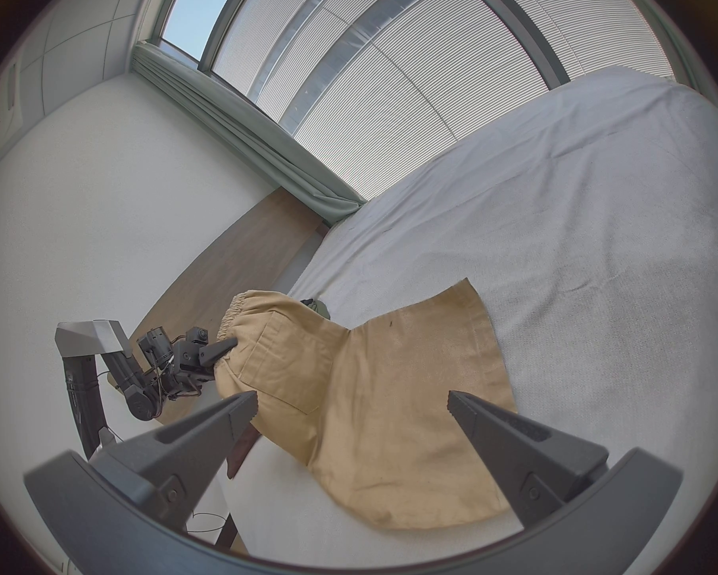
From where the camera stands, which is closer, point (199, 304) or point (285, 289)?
point (199, 304)

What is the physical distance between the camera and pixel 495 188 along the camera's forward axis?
1.154ft

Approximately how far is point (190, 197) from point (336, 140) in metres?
0.909

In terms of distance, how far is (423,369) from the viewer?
0.226 meters

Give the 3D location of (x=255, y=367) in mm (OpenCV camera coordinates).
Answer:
(-136, 104, 240)

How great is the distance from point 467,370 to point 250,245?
1.163 meters

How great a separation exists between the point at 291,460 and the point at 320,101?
1503mm

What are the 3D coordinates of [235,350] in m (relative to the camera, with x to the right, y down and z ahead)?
(-0.171, 0.086, 0.249)

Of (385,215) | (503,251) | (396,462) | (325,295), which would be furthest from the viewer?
(385,215)

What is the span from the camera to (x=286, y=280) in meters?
1.128

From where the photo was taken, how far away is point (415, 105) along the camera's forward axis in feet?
2.733

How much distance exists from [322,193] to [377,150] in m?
0.424

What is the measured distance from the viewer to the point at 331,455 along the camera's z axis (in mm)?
211

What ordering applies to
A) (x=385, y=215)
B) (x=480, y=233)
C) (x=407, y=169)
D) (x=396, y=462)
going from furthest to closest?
(x=407, y=169) > (x=385, y=215) > (x=480, y=233) > (x=396, y=462)

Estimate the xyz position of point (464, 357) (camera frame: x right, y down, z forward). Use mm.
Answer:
(114, 75, 201)

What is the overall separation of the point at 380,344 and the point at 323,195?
1168 mm

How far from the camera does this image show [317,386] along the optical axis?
291 millimetres

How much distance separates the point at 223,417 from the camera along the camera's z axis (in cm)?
5.9

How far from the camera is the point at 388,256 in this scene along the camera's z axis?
500 millimetres

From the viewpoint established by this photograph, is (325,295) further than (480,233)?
Yes

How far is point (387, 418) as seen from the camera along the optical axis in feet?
0.680

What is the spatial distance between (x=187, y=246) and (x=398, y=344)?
1126mm

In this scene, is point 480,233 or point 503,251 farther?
point 480,233
